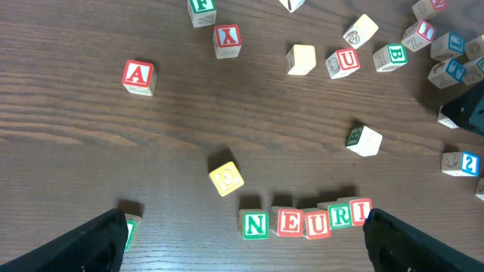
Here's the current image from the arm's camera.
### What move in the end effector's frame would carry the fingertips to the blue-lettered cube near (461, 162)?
30.8 centimeters right, 11.3 centimeters down, 22.2 centimeters forward

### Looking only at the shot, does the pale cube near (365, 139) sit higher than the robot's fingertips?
Yes

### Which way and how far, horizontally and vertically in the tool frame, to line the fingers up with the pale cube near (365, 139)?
16.0 centimeters right, 7.2 centimeters down

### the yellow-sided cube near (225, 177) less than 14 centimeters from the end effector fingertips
No

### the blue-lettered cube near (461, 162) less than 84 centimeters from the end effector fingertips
Yes

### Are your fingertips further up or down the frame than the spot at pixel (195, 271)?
Up

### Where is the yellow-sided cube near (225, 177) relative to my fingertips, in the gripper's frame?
2.0 centimeters left, 9.2 centimeters down, 15.9 centimeters forward

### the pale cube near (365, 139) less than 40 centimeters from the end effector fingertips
Yes

